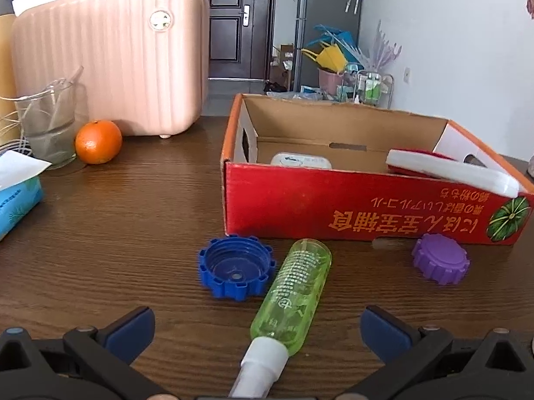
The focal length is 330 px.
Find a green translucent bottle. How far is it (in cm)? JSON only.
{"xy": [287, 308], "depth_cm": 17.8}
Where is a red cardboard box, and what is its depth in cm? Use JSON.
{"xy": [355, 200], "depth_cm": 24.6}
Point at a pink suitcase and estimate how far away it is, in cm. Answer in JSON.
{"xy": [138, 33], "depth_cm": 33.9}
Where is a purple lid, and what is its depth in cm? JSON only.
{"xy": [439, 256], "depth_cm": 24.1}
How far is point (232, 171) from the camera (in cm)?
23.1
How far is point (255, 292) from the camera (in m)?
0.216
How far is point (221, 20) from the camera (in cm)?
378.2
